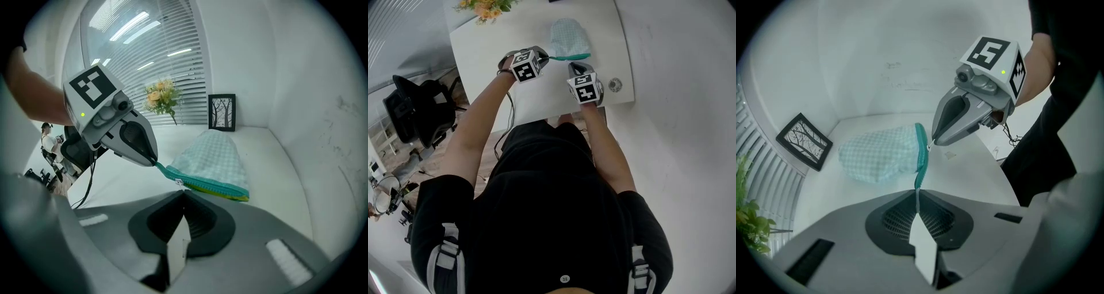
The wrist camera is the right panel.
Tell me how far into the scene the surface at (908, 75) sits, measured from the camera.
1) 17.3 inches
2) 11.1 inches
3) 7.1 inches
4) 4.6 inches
2) 11.1 inches
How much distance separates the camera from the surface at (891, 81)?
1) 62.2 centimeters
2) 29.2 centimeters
2) 29.2 centimeters
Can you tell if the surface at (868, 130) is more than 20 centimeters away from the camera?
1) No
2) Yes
2) Yes
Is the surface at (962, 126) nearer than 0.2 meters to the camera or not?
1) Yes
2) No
1) Yes
